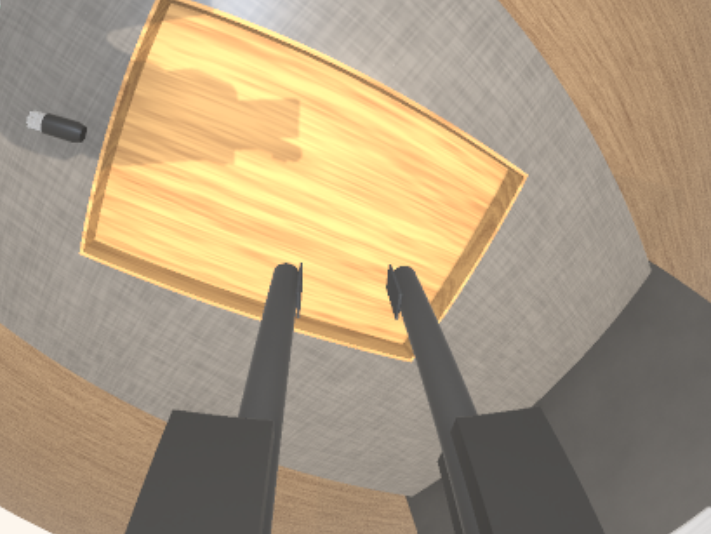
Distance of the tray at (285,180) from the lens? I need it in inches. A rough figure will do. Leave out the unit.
10
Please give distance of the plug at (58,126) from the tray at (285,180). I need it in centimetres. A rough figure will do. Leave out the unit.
17
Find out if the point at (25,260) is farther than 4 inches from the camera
yep
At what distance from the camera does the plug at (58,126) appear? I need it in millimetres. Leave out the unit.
175
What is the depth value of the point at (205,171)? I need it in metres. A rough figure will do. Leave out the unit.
0.23
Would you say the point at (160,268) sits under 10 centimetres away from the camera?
nope
